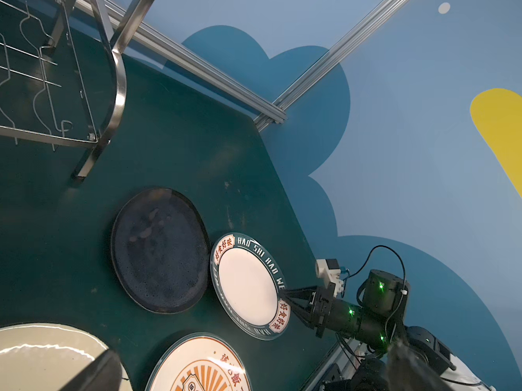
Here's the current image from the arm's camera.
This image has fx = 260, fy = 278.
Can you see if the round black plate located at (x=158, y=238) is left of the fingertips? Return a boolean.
True
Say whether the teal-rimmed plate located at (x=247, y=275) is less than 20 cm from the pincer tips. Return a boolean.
False
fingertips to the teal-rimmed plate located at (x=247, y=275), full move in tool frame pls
Left by 0.7 cm; down by 25.9 cm; forward by 34.6 cm
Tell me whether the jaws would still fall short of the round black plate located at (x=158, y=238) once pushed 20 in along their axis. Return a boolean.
False
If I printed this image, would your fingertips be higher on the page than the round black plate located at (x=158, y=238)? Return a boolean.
False
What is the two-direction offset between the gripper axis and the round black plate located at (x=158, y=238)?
Left by 14.2 cm; down by 13.4 cm
